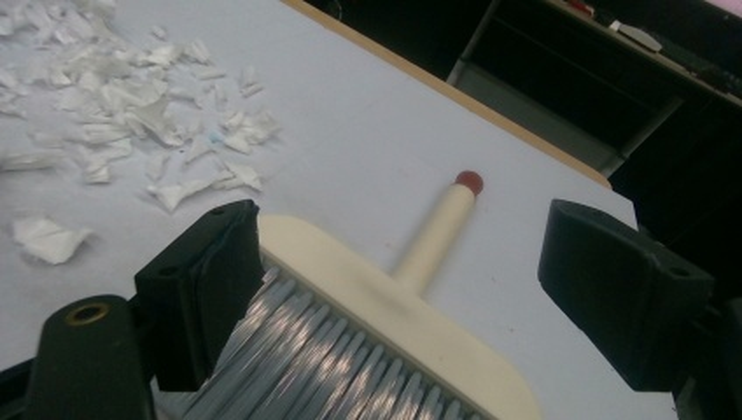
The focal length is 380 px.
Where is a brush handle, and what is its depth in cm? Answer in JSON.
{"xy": [420, 261], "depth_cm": 23.1}
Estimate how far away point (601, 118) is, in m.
1.455
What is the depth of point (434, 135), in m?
0.360
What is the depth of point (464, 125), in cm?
40.0
